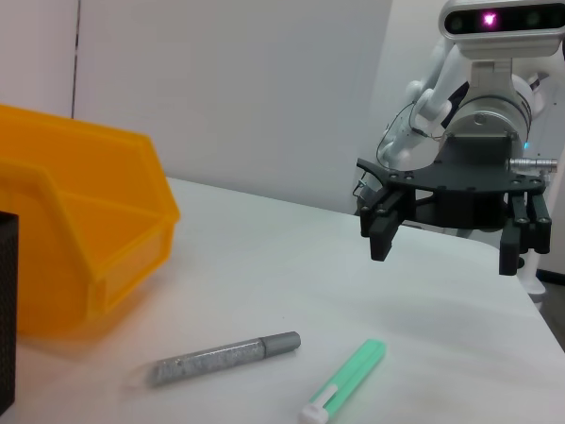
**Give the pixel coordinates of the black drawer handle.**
The camera can't see the black drawer handle from here.

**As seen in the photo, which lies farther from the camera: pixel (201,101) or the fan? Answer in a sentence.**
I can't find the fan in this picture.

